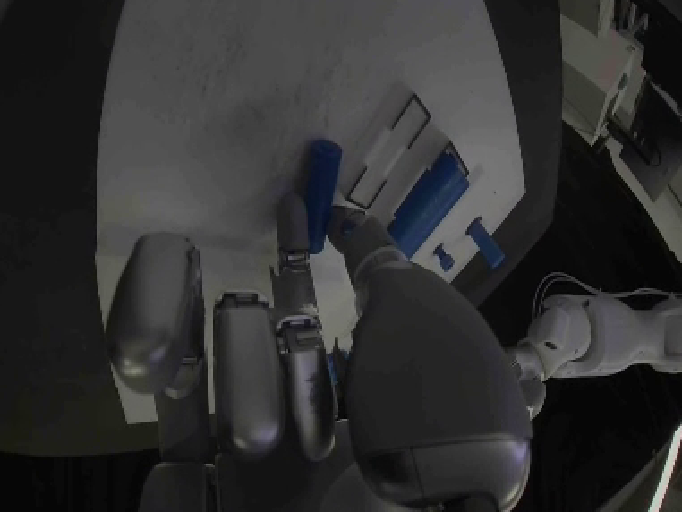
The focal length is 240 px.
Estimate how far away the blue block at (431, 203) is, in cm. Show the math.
True size ~ 2.4 cm
Edge pixels: (413, 188), (445, 214)
Size in the image = sqrt((445 - 413)**2 + (214 - 188)**2) = 41 px
Depth = focal length * true size / size in the image = 240 * 2.4 / 41 = 14.0 cm
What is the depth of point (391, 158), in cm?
12.1
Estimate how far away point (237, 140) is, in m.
0.090
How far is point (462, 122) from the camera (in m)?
0.138
